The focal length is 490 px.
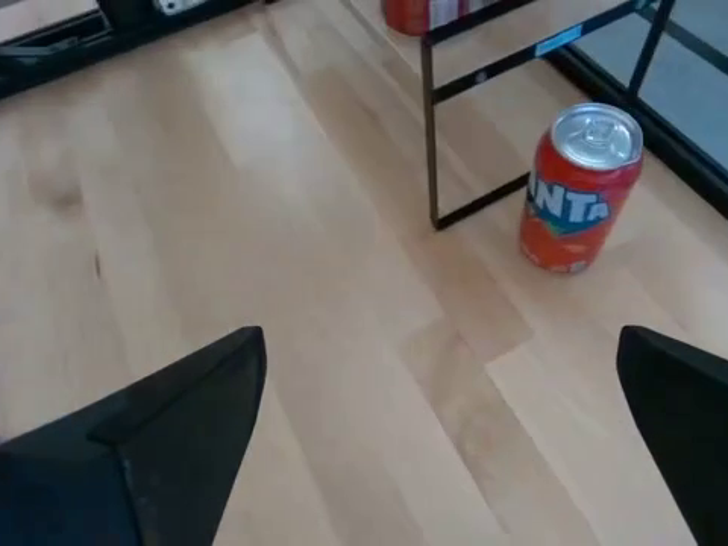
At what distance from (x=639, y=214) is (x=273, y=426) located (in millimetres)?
337

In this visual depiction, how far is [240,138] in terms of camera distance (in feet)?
1.654

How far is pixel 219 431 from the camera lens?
0.280 feet

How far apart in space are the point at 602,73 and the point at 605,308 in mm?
243

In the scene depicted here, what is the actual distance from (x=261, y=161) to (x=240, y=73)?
0.140 metres

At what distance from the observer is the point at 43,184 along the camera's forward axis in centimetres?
51.1

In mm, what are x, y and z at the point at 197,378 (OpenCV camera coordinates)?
(-26, 17, 80)

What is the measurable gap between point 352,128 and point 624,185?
10.91 inches

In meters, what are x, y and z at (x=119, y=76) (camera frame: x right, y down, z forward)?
(-0.280, -0.226, 0.582)

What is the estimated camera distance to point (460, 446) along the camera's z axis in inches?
12.96

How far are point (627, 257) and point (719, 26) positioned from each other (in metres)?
1.910

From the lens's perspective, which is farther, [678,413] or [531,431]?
[531,431]

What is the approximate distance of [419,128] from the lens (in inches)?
18.83

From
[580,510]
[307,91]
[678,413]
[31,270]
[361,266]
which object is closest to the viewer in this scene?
[678,413]

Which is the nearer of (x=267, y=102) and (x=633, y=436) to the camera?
(x=633, y=436)

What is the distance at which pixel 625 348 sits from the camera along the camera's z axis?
10.3 cm

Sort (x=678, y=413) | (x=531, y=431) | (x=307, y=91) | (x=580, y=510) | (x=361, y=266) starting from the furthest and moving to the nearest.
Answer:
(x=307, y=91) → (x=361, y=266) → (x=531, y=431) → (x=580, y=510) → (x=678, y=413)

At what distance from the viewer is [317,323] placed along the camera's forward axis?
0.390 m

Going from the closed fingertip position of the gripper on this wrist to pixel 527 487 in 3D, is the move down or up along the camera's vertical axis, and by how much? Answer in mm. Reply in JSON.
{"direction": "down", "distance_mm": 120}

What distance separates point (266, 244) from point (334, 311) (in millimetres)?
92

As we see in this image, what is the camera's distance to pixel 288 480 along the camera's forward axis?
33.5 centimetres

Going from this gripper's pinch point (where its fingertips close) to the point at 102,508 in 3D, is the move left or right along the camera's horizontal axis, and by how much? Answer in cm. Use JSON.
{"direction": "left", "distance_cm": 4.8}

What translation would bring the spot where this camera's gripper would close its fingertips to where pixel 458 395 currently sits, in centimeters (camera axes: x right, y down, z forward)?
(5.0, 6.8, 23.8)

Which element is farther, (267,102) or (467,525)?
(267,102)

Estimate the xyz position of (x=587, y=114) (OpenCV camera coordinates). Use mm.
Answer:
(140, -99, 298)

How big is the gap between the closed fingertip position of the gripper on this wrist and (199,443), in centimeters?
5.3

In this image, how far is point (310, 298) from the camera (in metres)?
0.402
